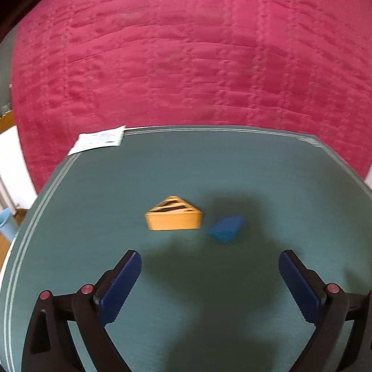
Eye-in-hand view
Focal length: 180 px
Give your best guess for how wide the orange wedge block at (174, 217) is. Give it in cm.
4.1
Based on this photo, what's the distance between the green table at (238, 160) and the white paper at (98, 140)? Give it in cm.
35.9
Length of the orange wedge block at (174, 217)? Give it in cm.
6.4
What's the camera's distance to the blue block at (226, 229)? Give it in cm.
19.9
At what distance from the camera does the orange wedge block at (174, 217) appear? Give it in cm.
19.8
